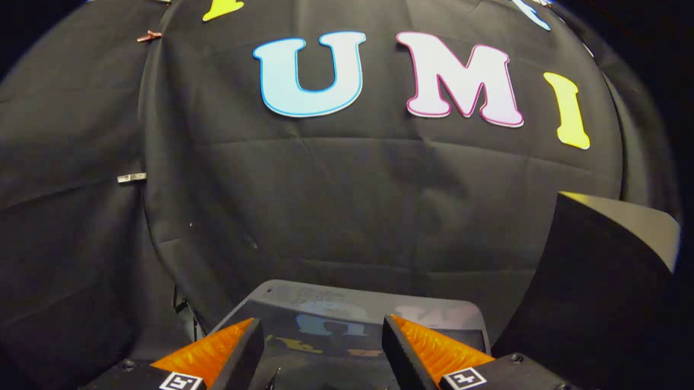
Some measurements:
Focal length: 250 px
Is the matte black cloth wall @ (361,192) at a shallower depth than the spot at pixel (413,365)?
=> no
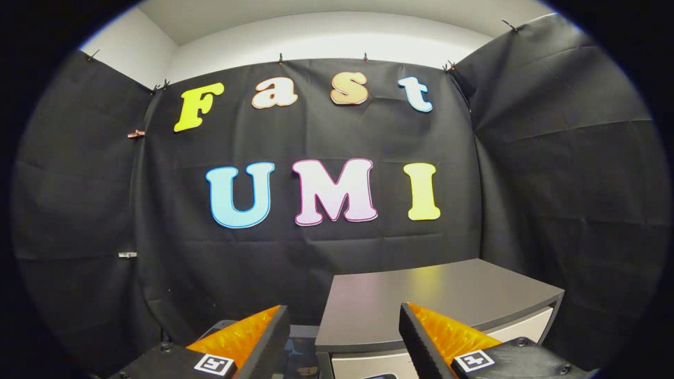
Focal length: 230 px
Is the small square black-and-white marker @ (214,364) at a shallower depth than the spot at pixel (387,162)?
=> yes
